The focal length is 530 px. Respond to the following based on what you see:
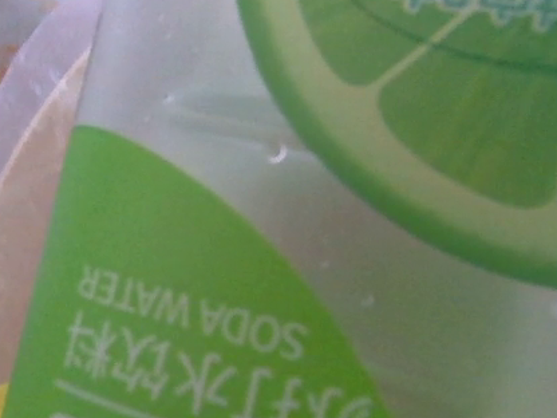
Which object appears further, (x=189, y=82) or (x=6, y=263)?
(x=6, y=263)

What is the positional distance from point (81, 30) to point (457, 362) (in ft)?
0.53

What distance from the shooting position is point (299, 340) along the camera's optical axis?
0.178 ft

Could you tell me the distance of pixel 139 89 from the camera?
0.06 metres

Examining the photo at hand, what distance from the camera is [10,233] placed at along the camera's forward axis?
0.17 meters

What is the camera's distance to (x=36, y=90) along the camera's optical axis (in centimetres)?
17.0

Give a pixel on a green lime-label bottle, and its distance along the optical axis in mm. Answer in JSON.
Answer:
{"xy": [344, 208], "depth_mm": 56}

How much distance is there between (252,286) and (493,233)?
0.03 metres

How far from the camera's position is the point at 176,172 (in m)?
0.06

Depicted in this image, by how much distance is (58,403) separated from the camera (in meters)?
0.06

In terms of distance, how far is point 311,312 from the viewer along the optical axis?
0.06 meters

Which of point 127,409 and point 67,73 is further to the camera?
point 67,73

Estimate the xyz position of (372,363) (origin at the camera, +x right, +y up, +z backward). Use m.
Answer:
(0.010, -0.016, -0.055)

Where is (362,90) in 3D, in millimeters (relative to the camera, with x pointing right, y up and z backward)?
(9, 13, -57)

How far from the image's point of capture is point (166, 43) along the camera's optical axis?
60 mm

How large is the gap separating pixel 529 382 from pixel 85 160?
54 mm

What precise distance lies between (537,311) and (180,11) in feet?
0.17

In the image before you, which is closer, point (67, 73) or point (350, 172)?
point (350, 172)
